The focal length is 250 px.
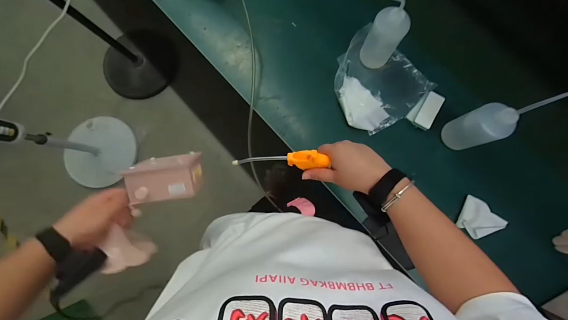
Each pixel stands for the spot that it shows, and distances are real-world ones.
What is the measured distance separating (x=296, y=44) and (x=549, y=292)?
3.229 feet

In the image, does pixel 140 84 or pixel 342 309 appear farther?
pixel 140 84

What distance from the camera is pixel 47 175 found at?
133.3 centimetres

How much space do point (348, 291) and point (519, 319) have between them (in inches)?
8.23

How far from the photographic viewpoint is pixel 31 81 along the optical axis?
1.29 metres

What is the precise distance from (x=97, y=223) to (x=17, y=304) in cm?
12.6

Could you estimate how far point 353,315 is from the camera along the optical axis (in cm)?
20.6

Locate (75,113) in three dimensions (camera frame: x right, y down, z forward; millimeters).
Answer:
(-1166, -259, 1423)

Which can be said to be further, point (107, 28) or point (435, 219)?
point (107, 28)

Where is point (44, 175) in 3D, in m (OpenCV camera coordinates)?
(-1.254, 0.083, 1.331)

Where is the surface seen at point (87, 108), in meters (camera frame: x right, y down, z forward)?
(-1.110, -0.287, 1.436)

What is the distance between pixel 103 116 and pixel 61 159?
30.6 cm

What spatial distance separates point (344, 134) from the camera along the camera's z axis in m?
0.67

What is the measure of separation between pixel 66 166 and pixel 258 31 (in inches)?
51.33

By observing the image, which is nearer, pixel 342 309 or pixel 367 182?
pixel 342 309

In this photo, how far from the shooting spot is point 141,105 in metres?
1.48

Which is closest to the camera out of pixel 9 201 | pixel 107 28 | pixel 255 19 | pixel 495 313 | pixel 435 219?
pixel 495 313

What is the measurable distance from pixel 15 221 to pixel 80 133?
0.54 meters

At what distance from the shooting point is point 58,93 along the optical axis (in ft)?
4.48

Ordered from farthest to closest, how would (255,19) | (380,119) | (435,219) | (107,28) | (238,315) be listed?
(107,28) → (255,19) → (380,119) → (435,219) → (238,315)

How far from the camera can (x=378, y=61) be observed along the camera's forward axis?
0.64m

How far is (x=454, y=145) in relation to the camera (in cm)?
63.7

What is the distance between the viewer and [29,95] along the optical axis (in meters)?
1.31
